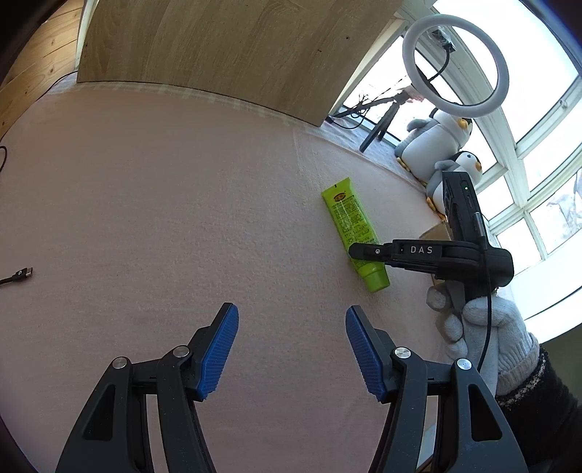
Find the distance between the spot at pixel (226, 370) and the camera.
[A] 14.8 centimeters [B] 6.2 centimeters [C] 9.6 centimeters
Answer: [A]
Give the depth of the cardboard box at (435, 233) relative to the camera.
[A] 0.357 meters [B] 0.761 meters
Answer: [A]
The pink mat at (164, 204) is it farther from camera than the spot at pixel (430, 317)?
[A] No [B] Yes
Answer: [A]
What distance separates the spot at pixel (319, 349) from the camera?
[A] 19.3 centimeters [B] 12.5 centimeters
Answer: [A]
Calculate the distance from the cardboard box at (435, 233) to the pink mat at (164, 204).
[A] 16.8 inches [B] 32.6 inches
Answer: [A]
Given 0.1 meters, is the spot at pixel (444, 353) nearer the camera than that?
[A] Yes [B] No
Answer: [B]
